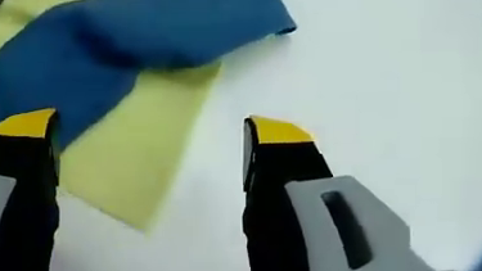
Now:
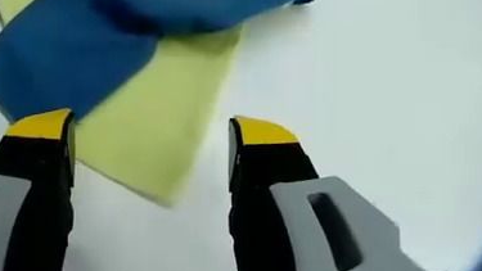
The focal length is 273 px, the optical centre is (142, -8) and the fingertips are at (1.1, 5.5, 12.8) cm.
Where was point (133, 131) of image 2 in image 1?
[112, 161]
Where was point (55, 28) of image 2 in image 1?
[40, 59]
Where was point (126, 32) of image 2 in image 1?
[107, 66]
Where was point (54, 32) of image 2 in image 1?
[39, 63]
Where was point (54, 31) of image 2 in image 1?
[39, 62]
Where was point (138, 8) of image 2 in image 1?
[119, 42]
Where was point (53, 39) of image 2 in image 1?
[37, 69]
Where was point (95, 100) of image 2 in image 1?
[76, 132]
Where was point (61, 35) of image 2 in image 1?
[45, 65]
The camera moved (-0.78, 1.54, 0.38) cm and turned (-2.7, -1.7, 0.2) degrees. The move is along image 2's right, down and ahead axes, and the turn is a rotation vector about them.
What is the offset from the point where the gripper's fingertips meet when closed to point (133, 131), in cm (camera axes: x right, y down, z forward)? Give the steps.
Match in image 1: (112, 161)
Lens distortion: too large to triangulate
Estimated depth ≈ 13.8 cm
Right of the camera ≈ -0.5 cm
Down from the camera ≈ 7.8 cm
Offset = (right, down, depth) - fingertips = (-0.5, 7.8, 13.8) - (1.1, 5.5, 12.8) = (-1.6, 2.3, 1.0) cm
If I closed now, would that point be between the fingertips? no
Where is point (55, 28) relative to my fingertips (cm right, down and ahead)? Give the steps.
Match in image 1: (40, 59)
Lens distortion: too large to triangulate
Estimated depth ≈ 18.1 cm
Right of the camera ≈ -6.0 cm
Down from the camera ≈ 2.6 cm
Offset = (right, down, depth) - fingertips = (-6.0, 2.6, 18.1) - (1.1, 5.5, 12.8) = (-7.1, -2.9, 5.3) cm
If I closed now, would that point be between the fingertips? no
